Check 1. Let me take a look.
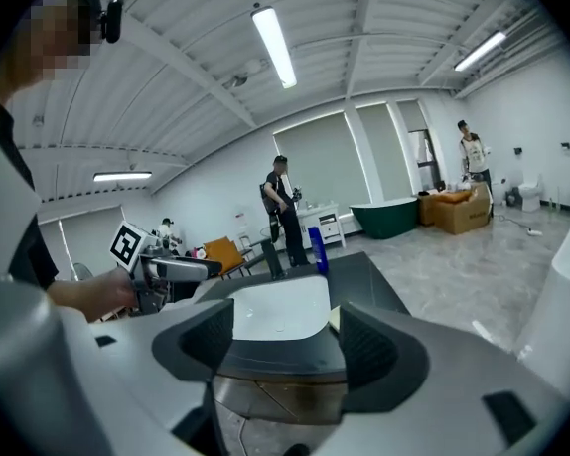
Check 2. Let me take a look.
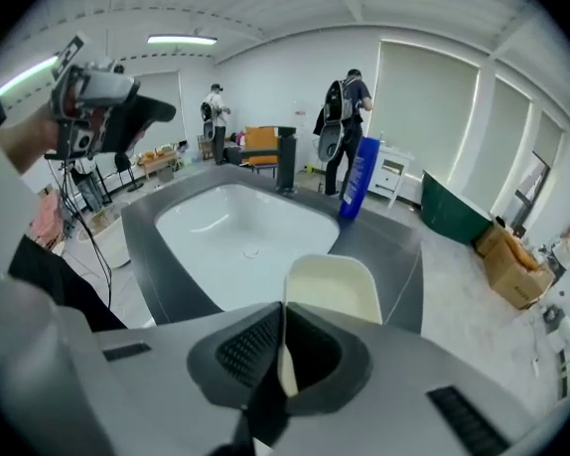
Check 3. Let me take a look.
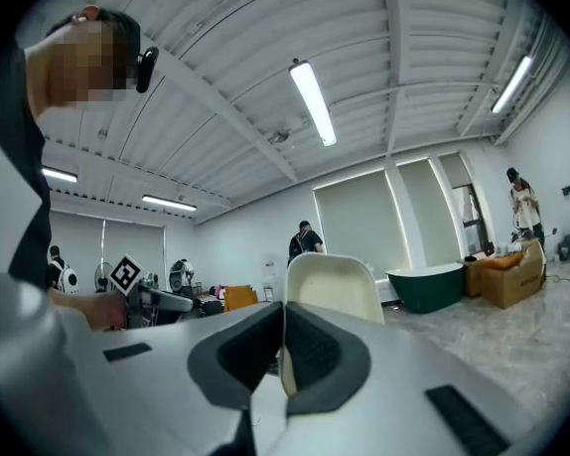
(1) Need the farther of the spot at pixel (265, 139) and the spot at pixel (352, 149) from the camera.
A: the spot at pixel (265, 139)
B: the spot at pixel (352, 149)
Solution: B
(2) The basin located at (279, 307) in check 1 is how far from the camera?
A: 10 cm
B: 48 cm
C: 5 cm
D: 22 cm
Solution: B
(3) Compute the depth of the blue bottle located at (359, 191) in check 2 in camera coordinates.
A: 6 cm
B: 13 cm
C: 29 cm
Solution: C
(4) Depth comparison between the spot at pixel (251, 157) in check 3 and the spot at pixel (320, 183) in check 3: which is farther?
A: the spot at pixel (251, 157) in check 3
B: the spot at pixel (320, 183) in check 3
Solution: B
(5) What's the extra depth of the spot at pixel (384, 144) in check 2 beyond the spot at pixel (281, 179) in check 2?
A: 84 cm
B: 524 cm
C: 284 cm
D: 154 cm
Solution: D
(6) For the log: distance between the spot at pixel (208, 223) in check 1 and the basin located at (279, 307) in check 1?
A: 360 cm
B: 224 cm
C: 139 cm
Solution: A
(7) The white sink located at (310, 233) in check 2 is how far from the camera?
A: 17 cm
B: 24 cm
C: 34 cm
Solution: C
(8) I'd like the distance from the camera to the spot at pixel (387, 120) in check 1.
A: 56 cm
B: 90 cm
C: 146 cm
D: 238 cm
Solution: D
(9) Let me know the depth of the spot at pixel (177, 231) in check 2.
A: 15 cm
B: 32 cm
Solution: B
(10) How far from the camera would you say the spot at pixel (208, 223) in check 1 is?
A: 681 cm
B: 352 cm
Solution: B
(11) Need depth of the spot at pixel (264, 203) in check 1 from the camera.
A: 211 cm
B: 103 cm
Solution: A
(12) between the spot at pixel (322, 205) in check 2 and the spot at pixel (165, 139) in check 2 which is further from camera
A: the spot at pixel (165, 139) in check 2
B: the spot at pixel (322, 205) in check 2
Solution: A
